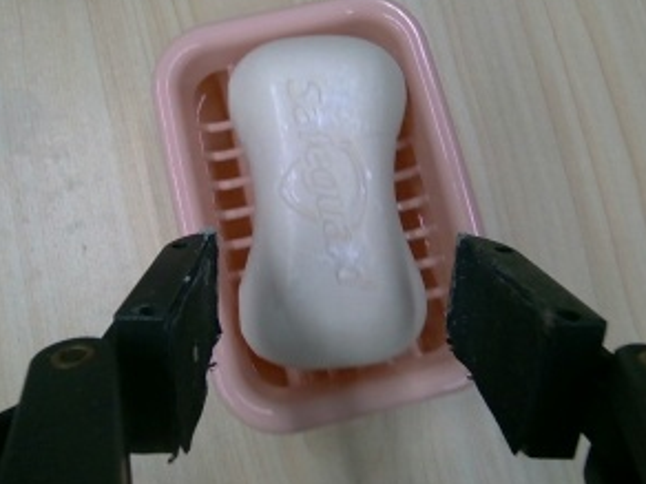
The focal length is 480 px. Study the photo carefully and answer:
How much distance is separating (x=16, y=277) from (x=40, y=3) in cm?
10.2

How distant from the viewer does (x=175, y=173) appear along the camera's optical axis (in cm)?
13.5

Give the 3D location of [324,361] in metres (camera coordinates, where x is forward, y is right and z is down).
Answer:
(0.128, 0.000, 0.031)

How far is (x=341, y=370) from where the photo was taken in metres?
0.143

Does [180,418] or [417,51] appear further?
[417,51]

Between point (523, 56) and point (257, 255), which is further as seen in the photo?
point (523, 56)

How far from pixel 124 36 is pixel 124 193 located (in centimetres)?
5.9

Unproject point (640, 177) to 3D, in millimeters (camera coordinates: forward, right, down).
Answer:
(182, 115, -23)

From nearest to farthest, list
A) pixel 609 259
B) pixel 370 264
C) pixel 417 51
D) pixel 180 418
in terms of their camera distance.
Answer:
1. pixel 180 418
2. pixel 370 264
3. pixel 417 51
4. pixel 609 259

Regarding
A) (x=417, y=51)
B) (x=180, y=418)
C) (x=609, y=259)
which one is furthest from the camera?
(x=609, y=259)

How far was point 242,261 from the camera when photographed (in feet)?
0.466

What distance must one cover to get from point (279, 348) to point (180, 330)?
0.058 metres

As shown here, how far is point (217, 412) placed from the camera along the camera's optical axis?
161 mm

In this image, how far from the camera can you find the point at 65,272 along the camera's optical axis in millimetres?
161

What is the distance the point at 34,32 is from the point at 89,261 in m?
0.089

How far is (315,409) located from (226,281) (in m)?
0.043

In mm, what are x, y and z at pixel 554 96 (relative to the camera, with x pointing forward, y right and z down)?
(182, 85, -54)

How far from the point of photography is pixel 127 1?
172 millimetres

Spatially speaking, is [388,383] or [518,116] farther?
[518,116]

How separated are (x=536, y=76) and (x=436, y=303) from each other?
0.313ft

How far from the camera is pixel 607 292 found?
177 mm

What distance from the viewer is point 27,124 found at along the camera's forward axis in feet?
0.540

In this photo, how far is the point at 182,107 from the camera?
0.450 ft
